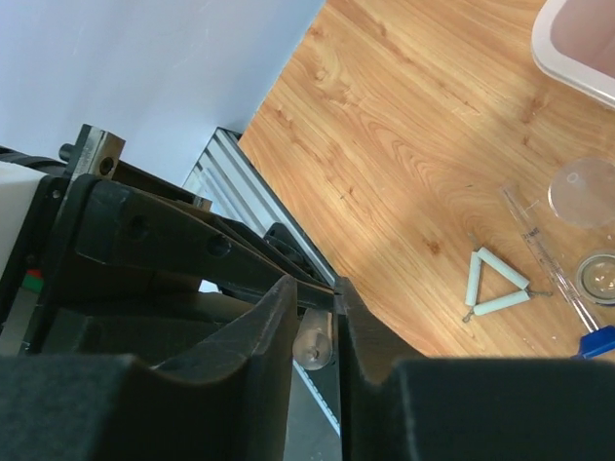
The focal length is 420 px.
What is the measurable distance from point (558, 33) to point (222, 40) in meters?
0.448

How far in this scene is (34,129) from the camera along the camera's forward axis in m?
0.539

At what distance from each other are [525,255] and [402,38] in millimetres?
288

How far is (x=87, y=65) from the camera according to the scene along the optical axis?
1.695ft

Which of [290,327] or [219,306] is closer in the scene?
[290,327]

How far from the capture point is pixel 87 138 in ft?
0.432

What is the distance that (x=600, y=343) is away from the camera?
313 mm

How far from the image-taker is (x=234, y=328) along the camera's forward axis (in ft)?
0.309

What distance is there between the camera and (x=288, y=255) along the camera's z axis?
0.572m

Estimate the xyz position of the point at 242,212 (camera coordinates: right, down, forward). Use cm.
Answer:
(-9.9, -2.7, 65.1)

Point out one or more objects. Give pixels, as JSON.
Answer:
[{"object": "beakers", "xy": [608, 276]}]

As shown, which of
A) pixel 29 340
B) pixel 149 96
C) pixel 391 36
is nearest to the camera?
pixel 29 340

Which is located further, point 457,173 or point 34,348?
point 457,173

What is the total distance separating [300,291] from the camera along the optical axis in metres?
0.173

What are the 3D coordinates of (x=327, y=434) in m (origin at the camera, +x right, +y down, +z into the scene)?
(0.026, 0.256, 0.524)

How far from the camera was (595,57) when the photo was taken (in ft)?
1.037

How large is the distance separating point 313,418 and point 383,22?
505 mm

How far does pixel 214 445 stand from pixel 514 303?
395 millimetres
